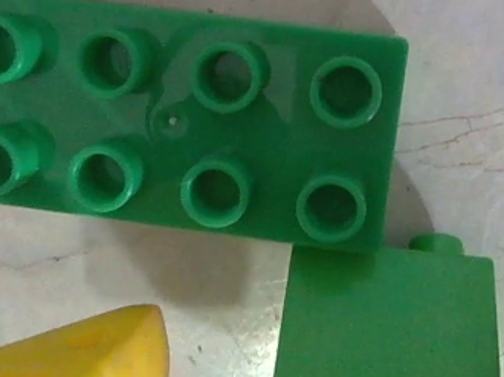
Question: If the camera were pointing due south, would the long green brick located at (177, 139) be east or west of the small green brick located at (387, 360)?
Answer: east

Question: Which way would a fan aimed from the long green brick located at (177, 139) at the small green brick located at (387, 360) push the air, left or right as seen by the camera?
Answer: right

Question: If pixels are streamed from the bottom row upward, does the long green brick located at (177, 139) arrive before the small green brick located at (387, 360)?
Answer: no

